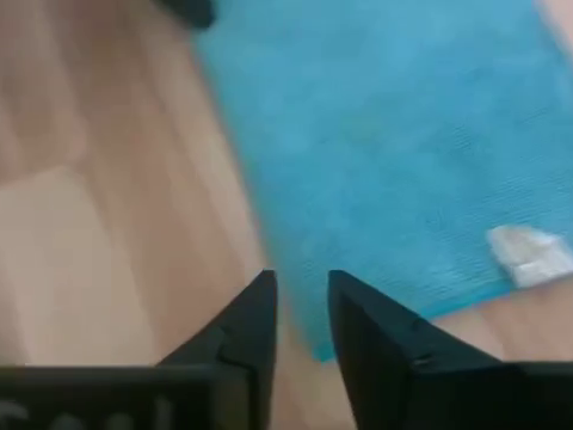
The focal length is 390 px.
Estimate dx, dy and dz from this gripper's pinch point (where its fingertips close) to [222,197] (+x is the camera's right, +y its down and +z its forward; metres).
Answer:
(-0.029, -0.026, 0.042)

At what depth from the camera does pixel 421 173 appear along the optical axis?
16.0 cm

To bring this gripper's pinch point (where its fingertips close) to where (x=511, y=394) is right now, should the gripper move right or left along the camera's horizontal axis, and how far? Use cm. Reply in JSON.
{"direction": "right", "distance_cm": 1.9}

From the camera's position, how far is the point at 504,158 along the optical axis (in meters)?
0.165

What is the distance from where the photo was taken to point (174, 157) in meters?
0.155

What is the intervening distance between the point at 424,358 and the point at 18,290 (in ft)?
0.462

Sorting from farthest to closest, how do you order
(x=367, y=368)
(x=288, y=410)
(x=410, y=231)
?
(x=410, y=231), (x=288, y=410), (x=367, y=368)

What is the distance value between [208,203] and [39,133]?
0.077m

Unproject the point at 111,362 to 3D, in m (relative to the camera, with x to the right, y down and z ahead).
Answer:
(-0.061, 0.052, 0.132)

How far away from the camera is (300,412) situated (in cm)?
13.2

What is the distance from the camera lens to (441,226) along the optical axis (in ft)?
0.507

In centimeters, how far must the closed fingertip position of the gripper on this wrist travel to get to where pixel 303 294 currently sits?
3.5

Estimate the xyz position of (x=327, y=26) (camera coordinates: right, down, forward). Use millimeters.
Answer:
(18, -85, 177)

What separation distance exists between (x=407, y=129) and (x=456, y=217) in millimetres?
41

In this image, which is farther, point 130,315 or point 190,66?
point 190,66

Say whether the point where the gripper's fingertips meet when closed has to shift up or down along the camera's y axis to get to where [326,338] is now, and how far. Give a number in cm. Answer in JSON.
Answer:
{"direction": "down", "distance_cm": 2.5}

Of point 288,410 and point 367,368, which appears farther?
point 288,410

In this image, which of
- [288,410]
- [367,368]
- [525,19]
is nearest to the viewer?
[367,368]

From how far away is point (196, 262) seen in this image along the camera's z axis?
14.4cm

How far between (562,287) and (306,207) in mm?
102

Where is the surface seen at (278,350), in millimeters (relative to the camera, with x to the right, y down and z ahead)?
(-3, 48, 137)

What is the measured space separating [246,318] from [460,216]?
113 millimetres

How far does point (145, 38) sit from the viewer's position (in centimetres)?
16.9

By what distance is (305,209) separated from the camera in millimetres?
152

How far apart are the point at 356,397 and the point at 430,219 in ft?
0.291

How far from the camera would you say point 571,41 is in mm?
184
